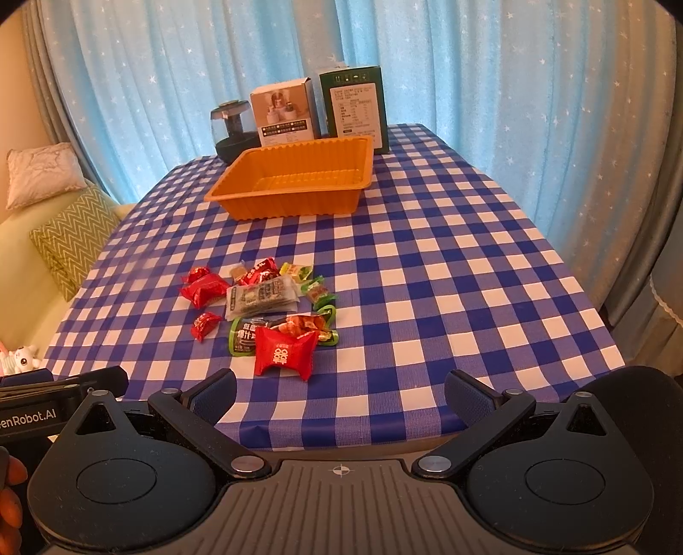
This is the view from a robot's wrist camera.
What's nearer the camera in this picture, pixel (217,445) or pixel (111,156)? Pixel (217,445)
Of the two, pixel (386,434) and pixel (327,182), which one is farther back? Pixel (327,182)
is pixel (353,319) closer than 70 centimeters to the camera Yes
Range to pixel (157,254)? 49.8 centimeters
Depth reading at pixel (433,418)? 23.9 centimeters
